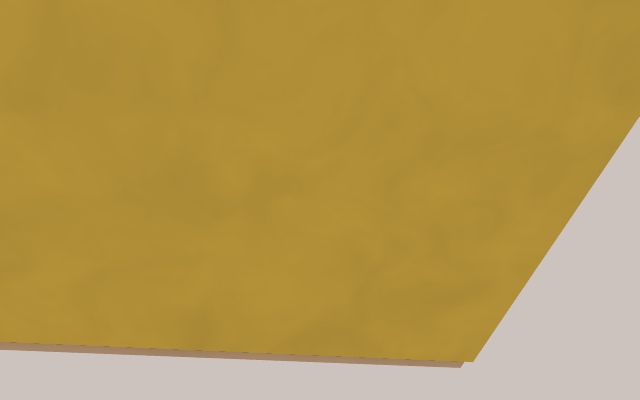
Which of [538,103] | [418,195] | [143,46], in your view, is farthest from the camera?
[418,195]

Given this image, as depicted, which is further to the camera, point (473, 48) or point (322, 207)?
point (322, 207)

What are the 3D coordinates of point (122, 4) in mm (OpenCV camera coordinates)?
(-506, -500, 1137)

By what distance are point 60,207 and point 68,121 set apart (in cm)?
32.3

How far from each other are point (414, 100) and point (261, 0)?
544mm

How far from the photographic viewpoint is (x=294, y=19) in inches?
47.57

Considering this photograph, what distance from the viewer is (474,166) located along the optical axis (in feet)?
5.127

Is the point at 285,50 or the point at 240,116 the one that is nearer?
the point at 285,50

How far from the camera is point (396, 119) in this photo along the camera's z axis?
1.420 metres

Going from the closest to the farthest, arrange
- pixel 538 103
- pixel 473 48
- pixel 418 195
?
pixel 473 48 < pixel 538 103 < pixel 418 195

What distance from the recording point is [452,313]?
2.021 meters

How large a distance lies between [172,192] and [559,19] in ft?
4.275

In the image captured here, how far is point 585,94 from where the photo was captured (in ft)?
4.757

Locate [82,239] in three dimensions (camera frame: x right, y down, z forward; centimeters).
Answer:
(-82.4, 13.7, 154.2)

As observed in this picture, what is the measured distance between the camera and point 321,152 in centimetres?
145.7

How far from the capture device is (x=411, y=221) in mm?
1674

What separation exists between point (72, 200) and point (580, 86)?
1687mm

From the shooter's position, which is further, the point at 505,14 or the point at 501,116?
the point at 501,116

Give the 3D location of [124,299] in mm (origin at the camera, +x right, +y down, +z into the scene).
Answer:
(-761, 387, 1728)

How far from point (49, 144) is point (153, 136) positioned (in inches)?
11.97

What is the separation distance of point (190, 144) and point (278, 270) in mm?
620

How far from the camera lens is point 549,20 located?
50.96 inches

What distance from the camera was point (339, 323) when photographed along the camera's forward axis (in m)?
1.966
